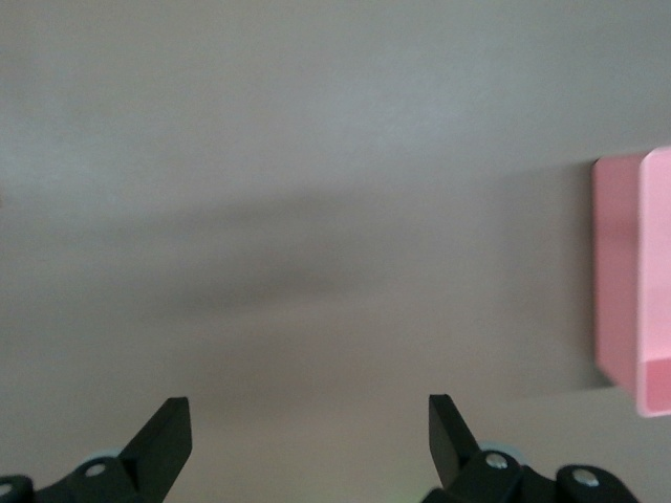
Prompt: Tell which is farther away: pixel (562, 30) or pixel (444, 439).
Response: Pixel (562, 30), it's more distant.

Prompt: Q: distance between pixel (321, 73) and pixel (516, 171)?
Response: Close to 275 mm.

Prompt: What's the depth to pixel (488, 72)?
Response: Somewhere near 491 mm.

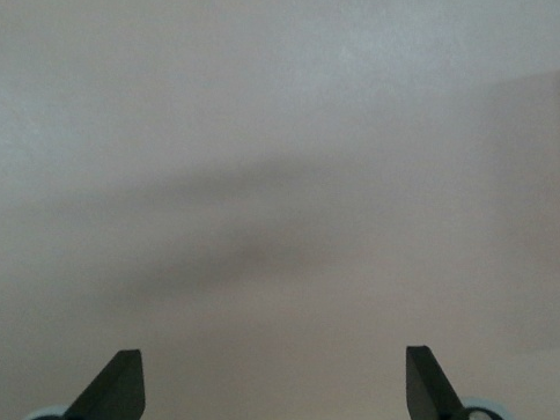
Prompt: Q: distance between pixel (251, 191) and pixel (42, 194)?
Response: Close to 242 mm.

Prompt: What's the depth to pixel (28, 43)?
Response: Somewhere near 492 mm.

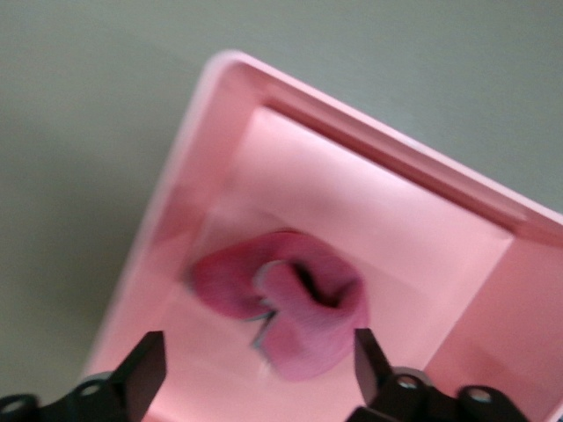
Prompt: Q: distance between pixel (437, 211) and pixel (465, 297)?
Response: Close to 77 mm.

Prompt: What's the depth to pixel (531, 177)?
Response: Somewhere near 252 mm.

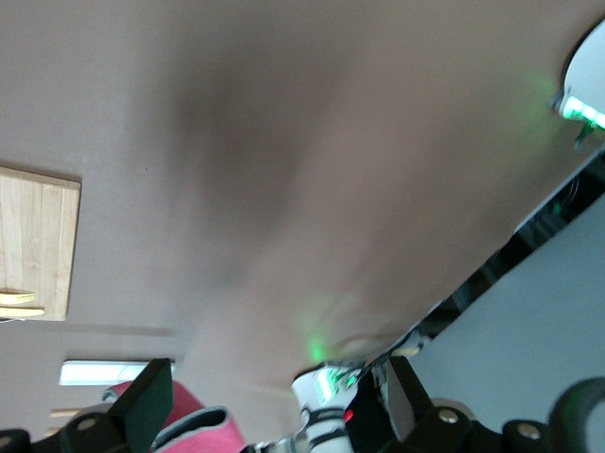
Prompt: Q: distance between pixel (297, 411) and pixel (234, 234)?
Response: Close to 1006 mm.

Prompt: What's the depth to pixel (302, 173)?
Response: Somewhere near 556 mm.

